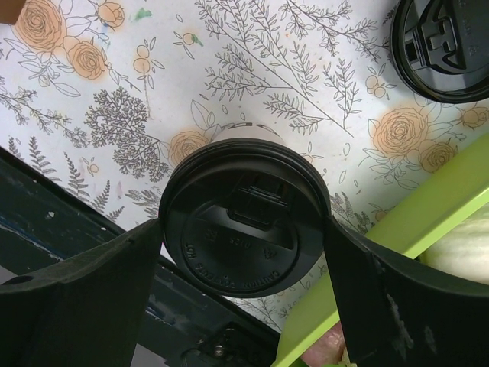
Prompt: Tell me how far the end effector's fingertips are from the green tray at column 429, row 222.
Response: The gap between the jaw tips and the green tray is about 131 mm.

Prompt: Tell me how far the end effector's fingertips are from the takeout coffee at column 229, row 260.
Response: The gap between the jaw tips and the takeout coffee is about 22 mm.

